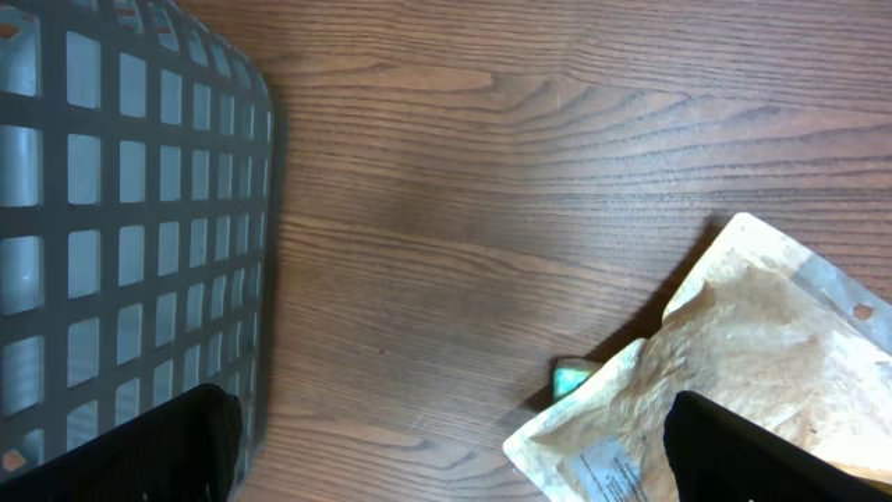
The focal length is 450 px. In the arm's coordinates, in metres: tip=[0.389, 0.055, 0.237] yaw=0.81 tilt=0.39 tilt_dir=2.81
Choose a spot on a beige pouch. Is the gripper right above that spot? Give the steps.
Beige pouch: pixel (770, 342)
Spot straight below the gripper: (502, 266)
Error right in the image ≈ 0.144 m
Error up in the image ≈ -0.025 m
Image right, in the arm's axes = (cos(yaw), sin(yaw)) = (cos(0.81), sin(0.81)) = (0.689, 0.724)
Image up, in the arm's axes = (-sin(yaw), cos(yaw)) = (-0.724, 0.689)
Move = error right × image right + error up × image up = 0.144 × (0.689, 0.724) + (-0.025) × (-0.724, 0.689) = (0.117, 0.087) m
Target = tip + move = (0.389, 0.055) + (0.117, 0.087) = (0.506, 0.142) m
Length of the move = √(0.117² + 0.087²) = 0.146 m
Lined up (within 0.02 m)? 0.146 ≥ 0.02, so no
